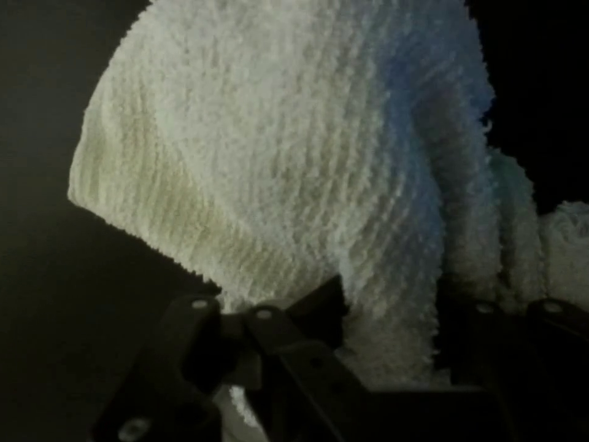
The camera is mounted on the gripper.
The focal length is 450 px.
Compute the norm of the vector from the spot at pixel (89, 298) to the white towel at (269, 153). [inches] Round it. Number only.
6
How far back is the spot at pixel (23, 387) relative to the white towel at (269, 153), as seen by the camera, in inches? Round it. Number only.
5
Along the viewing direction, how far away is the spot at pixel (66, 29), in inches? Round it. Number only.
7
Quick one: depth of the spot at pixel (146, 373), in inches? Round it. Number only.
4
